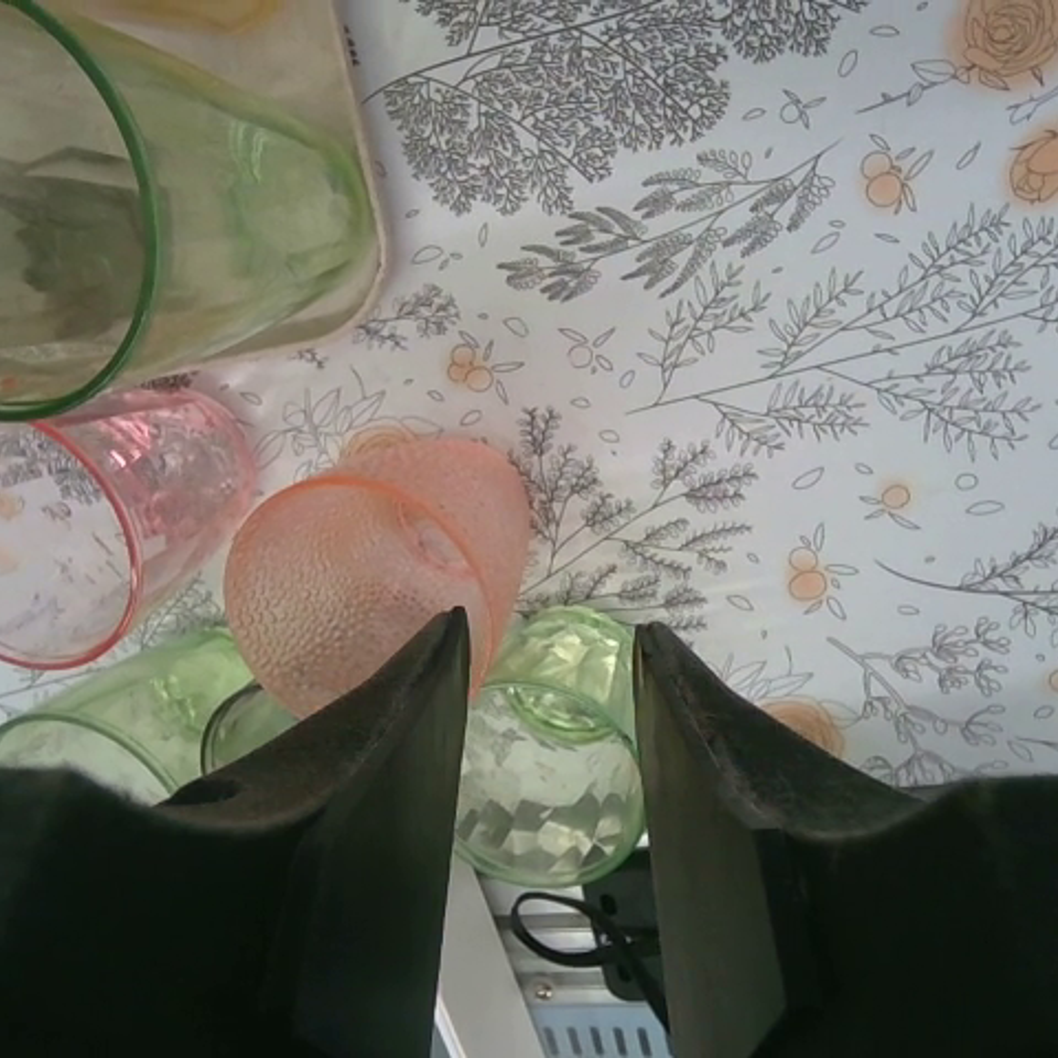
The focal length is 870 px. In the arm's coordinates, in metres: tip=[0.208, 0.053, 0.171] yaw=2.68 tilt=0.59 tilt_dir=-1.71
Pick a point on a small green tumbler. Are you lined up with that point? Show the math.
Small green tumbler: pixel (556, 752)
Going straight down, the gripper lands at: (655, 442)
Gap right in the image ≈ -0.034 m
Gap up in the image ≈ -0.127 m
Image right, in the arm's axes = (cos(yaw), sin(yaw)) = (cos(2.68), sin(2.68)) = (-0.895, 0.445)
Image up, in the arm's axes = (-sin(yaw), cos(yaw)) = (-0.445, -0.895)
Move = gap right × image right + gap up × image up = -0.034 × (-0.895, 0.445) + (-0.127) × (-0.445, -0.895) = (0.087, 0.099) m
New position = tip + move = (0.208, 0.053) + (0.087, 0.099) = (0.295, 0.152) m
Length of the move = √(0.087² + 0.099²) = 0.132 m
Lined up (within 0.02 m)? 0.132 ≥ 0.02, so no
